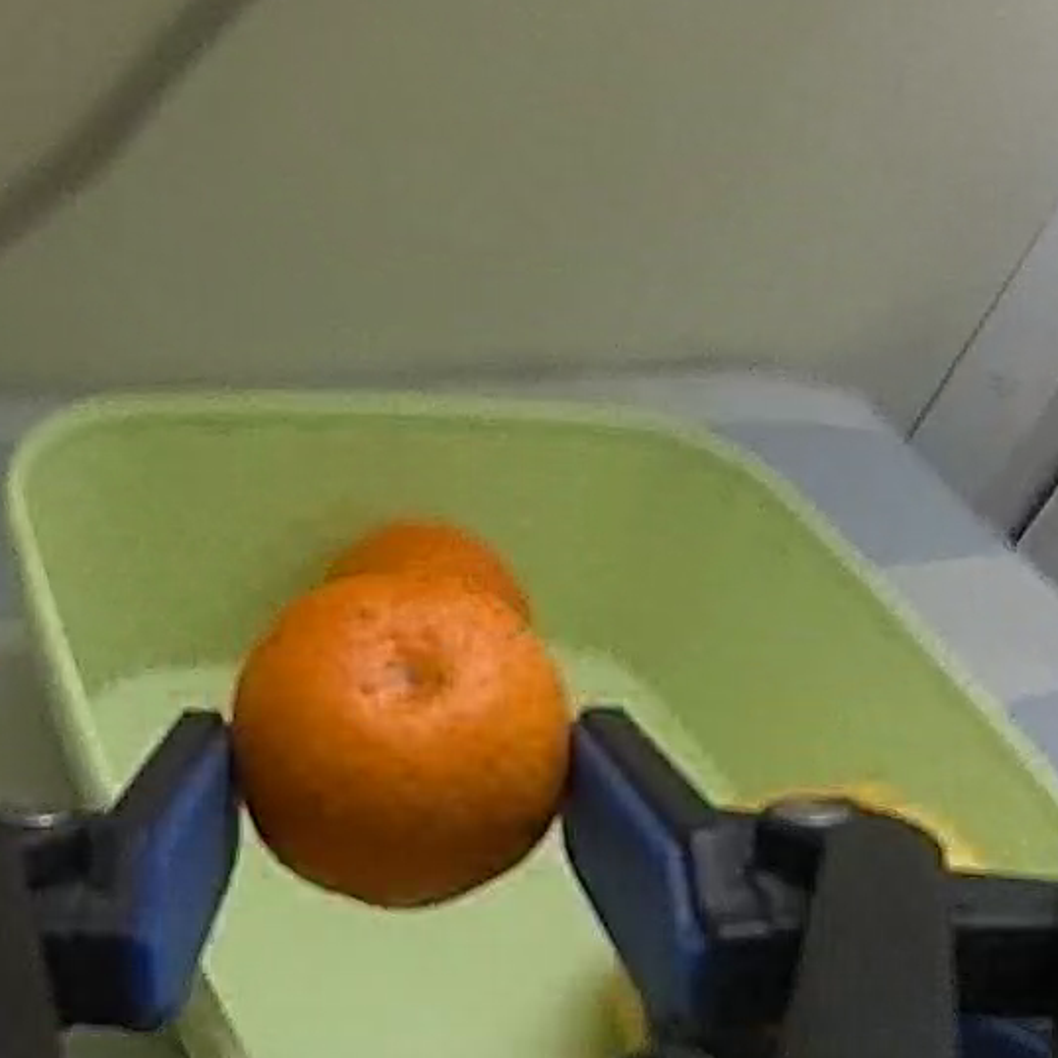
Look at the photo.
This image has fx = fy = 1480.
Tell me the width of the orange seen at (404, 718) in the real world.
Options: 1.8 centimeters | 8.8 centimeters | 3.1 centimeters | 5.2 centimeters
3.1 centimeters
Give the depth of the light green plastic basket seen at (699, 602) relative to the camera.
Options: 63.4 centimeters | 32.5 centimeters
32.5 centimeters
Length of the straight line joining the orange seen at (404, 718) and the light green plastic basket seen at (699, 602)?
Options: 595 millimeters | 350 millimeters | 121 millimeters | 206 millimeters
206 millimeters
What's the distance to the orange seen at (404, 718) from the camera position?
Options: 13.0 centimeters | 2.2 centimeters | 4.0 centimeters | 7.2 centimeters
13.0 centimeters
